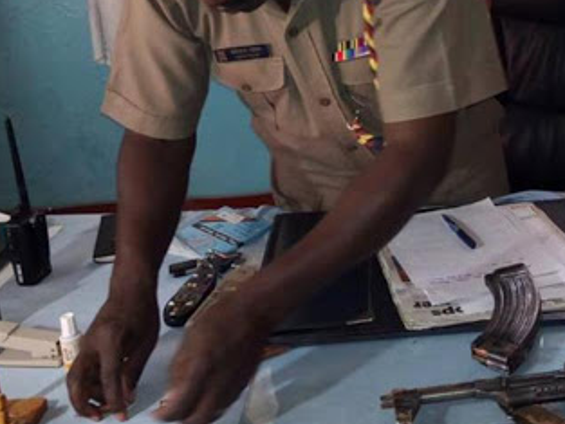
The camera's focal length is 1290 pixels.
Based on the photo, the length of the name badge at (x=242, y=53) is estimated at 8 centimeters.
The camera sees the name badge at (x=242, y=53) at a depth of 180 centimeters.
